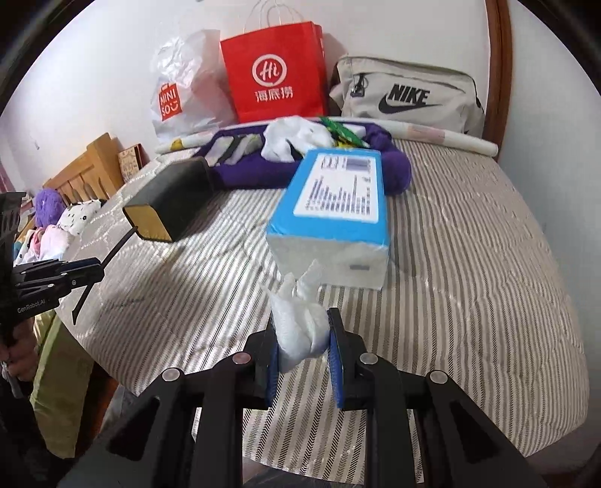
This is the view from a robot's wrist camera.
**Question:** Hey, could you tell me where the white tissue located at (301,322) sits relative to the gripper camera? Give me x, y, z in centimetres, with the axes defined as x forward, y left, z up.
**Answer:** (10.5, 0.2, -3.1)

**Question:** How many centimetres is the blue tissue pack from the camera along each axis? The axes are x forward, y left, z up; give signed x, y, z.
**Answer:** (16.6, -1.7, 2.7)

